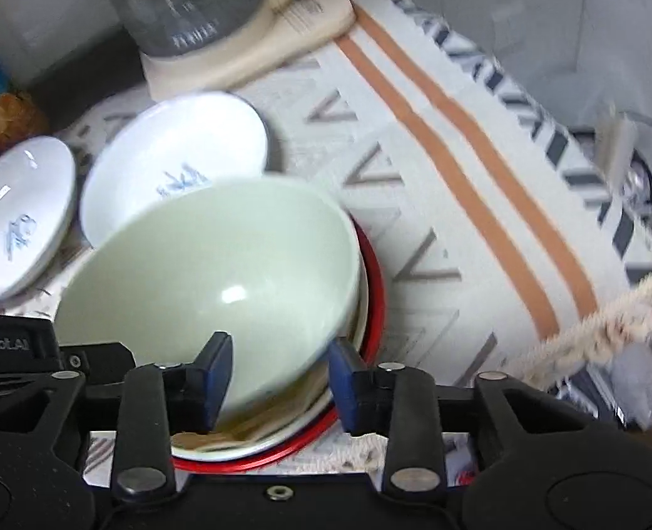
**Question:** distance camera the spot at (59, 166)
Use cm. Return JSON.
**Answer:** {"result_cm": 39.2}

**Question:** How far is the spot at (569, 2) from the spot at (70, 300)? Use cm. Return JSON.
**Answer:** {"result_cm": 99.3}

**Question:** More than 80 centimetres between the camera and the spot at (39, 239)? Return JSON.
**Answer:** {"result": false}

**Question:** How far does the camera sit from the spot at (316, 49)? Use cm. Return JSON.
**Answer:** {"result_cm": 41.2}

